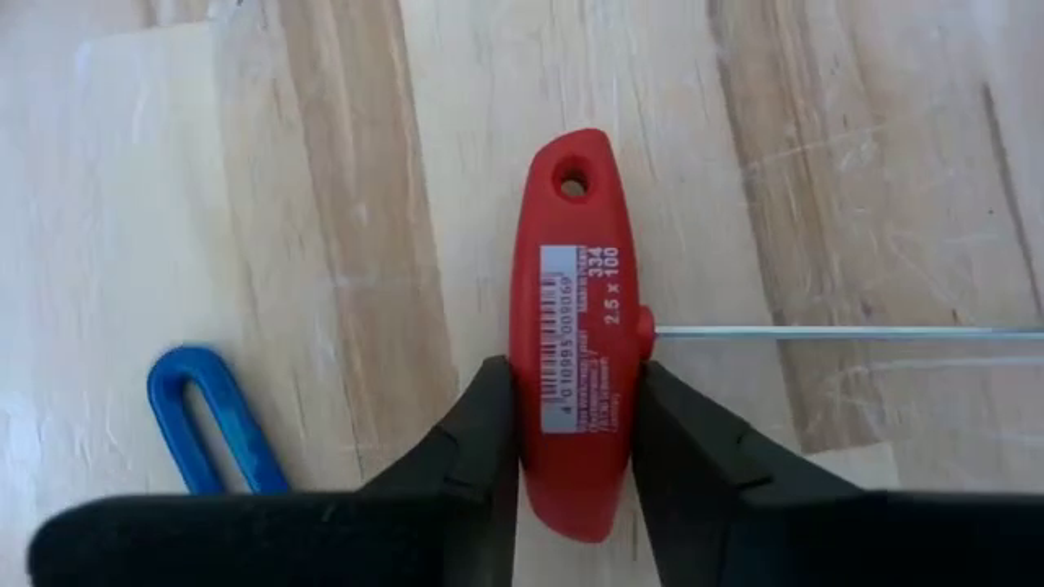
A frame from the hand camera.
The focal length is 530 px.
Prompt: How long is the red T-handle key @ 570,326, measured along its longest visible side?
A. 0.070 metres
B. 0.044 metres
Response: A. 0.070 metres

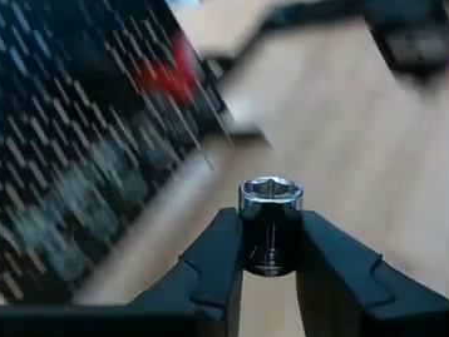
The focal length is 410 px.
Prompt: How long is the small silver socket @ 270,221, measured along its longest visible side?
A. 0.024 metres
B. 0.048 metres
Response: A. 0.024 metres

